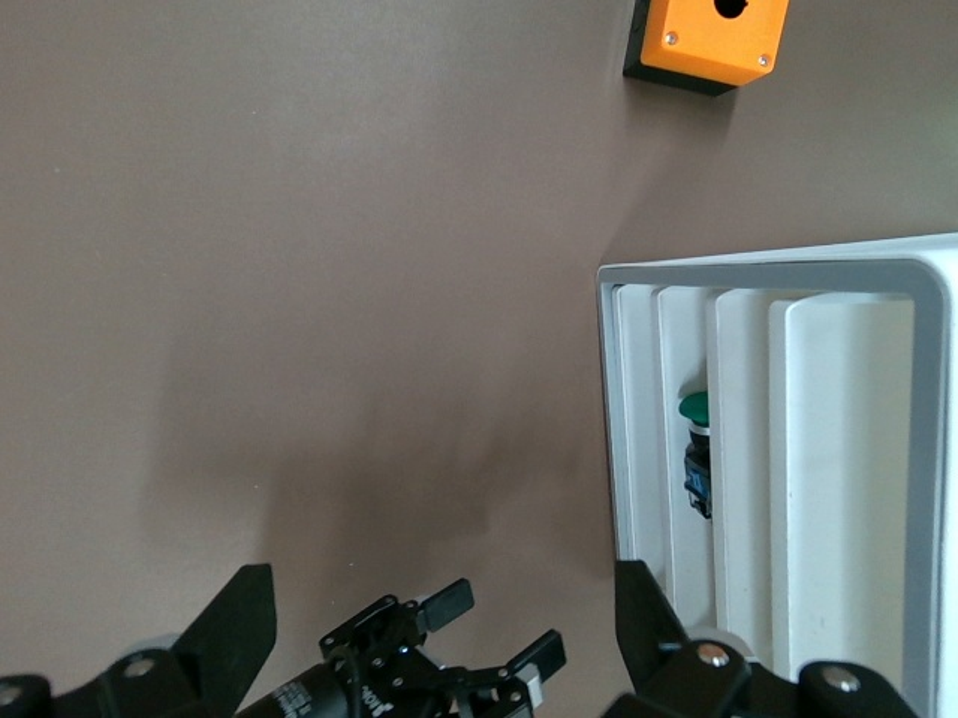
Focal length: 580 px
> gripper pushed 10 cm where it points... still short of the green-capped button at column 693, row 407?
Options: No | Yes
Yes
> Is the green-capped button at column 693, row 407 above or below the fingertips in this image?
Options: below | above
above
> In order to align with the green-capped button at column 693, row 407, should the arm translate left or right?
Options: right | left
right
